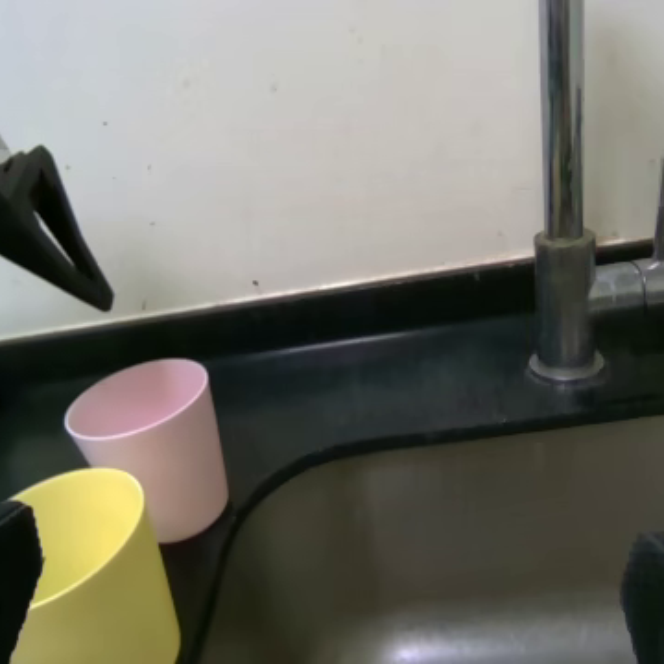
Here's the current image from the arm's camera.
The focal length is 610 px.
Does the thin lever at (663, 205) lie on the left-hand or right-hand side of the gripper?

My answer: right.

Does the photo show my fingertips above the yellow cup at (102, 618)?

Yes.

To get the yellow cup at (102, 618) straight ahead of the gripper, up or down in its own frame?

Move the gripper down.

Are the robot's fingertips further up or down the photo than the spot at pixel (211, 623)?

The robot's fingertips are further up in the photo.

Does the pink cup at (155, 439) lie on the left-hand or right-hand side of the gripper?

My answer: left.

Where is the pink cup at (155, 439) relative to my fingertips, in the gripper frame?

In the end effector's own frame, reaching the pink cup at (155, 439) takes a move of 9.3 cm left, 11.5 cm down and 17.4 cm forward.

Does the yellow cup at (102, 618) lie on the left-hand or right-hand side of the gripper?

My answer: left.

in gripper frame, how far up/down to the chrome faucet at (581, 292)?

It's 8.3 cm down.

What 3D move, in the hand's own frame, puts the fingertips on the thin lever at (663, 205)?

Move 20.3 cm right, 2.9 cm down and 30.6 cm forward.

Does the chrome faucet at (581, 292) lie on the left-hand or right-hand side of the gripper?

My answer: right.

